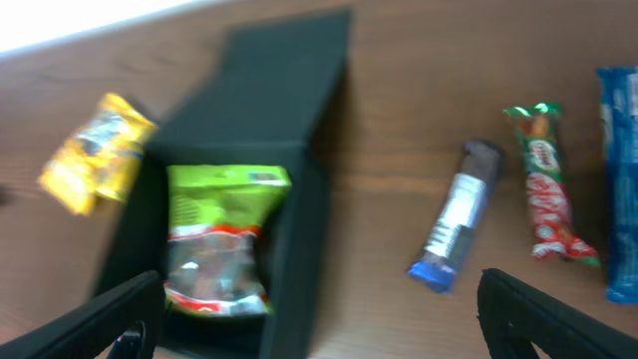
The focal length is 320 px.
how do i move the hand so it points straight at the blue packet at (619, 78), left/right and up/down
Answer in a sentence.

The offset is 0.238 metres to the right and 0.038 metres up.

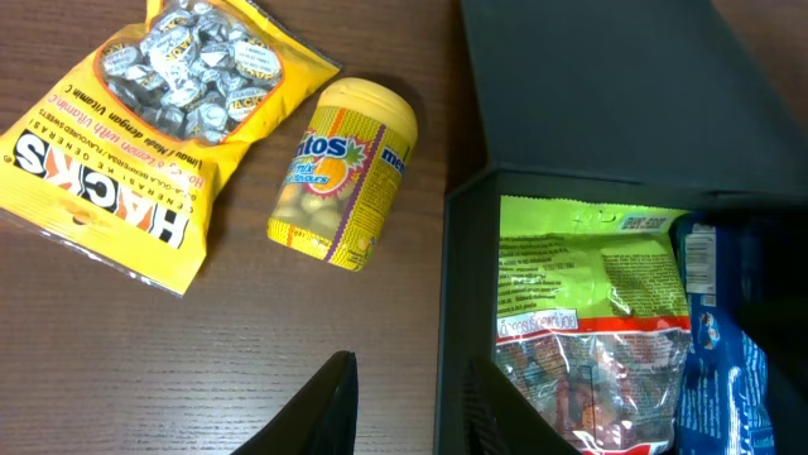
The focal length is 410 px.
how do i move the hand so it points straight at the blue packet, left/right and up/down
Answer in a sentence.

The offset is 0.179 metres to the right and 0.123 metres down.

